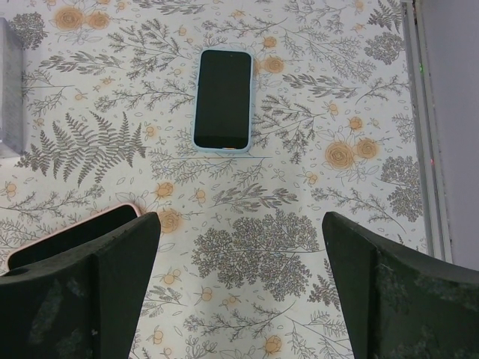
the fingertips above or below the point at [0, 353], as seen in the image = above
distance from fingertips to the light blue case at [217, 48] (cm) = 34.7
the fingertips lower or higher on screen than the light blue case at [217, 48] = lower
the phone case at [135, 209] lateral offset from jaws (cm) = left by 12.4
